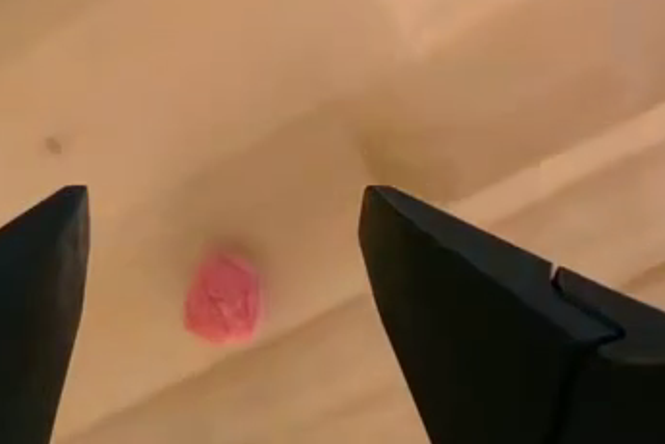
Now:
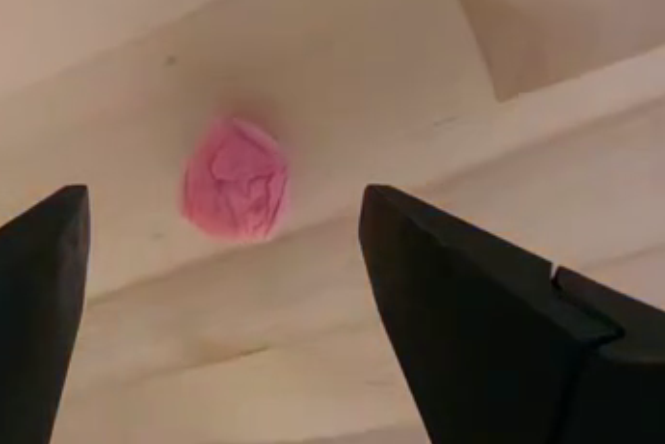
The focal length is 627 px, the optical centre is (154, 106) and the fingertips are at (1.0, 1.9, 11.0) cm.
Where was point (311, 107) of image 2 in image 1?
[274, 239]
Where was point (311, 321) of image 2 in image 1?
[297, 414]
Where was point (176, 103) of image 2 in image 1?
[176, 244]
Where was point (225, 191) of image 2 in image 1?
[217, 305]
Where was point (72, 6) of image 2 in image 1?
[99, 177]
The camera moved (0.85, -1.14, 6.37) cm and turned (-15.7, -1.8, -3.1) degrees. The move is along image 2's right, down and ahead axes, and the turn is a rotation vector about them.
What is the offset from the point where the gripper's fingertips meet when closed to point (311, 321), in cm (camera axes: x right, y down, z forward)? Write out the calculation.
Same point in image 1: (297, 414)
Lens distortion: small
With the camera's turn undone = (297, 414) rotated by (15.7, 1.8, 3.1) degrees = (293, 230)
Disparity in y = 230 - 321 = -91 px
Pixels from centre = 230 - 106 = 124 px
Depth = (focal length * move down - pixels from centre * move ahead) / disparity = (627 * (-1.14) - 124 * 6.37) / (-91) = (-714.78 - 789.88) / (-91) = -1504.66 / (-91) = 16.5 cm
Right of the camera = (x - centre x) * depth / focal length = (311 - 154) * 16.5 / 627 = 4.1 cm
Down from the camera = (y - centre y) * depth / focal length = (321 - 106) * 16.5 / 627 = 5.7 cm
Offset = (right, down, depth) - fingertips = (4.1, 5.7, 16.5) - (1.0, 1.9, 11.0) = (3.1, 3.8, 5.5) cm
Between the fingers? no
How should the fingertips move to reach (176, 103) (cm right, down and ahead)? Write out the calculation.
Same point in image 1: (176, 244)
Lens distortion: small
With the camera's turn undone = (176, 244) rotated by (15.7, 1.8, 3.1) degrees = (192, 72)
Disparity in y = 72 - 103 = -31 px
Pixels from centre = 72 - 106 = -34 px
Depth = (focal length * move down - pixels from centre * move ahead) / disparity = (627 * (-1.14) - (-34) * 6.37) / (-31) = (-714.78 - (-216.58)) / (-31) = -498.2 / (-31) = 16.1 cm
Right of the camera = (x - centre x) * depth / focal length = (176 - 154) * 16.1 / 627 = 0.6 cm
Down from the camera = (y - centre y) * depth / focal length = (103 - 106) * 16.1 / 627 = -0.1 cm
Offset = (right, down, depth) - fingertips = (0.6, -0.1, 16.1) - (1.0, 1.9, 11.0) = (-0.4, -2.0, 5.1) cm
Between the fingers? no
